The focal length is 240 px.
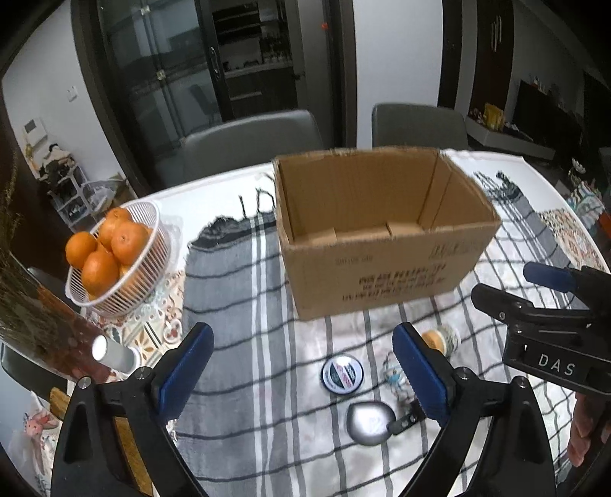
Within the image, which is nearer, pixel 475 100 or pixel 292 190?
pixel 292 190

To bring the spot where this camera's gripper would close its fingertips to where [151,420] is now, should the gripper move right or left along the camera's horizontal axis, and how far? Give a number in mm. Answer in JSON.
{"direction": "left", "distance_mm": 45}

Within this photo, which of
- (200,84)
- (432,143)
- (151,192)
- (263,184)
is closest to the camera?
(263,184)

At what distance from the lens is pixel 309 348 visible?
270 mm

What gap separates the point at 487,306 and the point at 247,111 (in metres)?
3.29

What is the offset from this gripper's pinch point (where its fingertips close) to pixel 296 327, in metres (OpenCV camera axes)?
(-0.008, 0.049, 0.151)

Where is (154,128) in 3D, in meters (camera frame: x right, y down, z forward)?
(-0.952, -0.840, 1.105)

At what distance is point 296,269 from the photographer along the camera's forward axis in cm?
19.5

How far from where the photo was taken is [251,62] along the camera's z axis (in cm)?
227.6

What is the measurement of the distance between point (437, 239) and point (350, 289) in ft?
0.32

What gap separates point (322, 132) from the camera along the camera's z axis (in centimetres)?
149.2

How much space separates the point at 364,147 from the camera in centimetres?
137.6

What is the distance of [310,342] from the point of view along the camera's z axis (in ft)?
0.90

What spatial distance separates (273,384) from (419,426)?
0.18 metres

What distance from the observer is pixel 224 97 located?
106.1 centimetres

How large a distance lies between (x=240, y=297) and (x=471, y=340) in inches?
13.12

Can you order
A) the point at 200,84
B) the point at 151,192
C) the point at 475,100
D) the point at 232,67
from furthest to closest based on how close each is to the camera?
the point at 232,67
the point at 475,100
the point at 151,192
the point at 200,84

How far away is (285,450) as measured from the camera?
0.644 ft

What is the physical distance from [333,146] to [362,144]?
0.985 feet

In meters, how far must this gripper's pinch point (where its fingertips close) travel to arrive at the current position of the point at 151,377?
0.09

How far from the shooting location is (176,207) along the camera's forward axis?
0.49m

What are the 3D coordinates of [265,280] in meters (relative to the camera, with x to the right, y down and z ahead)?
(-0.054, 0.030, 0.339)

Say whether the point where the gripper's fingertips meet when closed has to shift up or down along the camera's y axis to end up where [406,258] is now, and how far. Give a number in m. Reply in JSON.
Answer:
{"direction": "up", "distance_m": 0.036}

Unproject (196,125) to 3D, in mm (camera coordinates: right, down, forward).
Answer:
(-665, -834, 1180)

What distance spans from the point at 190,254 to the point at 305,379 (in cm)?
27.3

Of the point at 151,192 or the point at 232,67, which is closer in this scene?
the point at 151,192

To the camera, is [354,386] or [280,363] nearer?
[354,386]
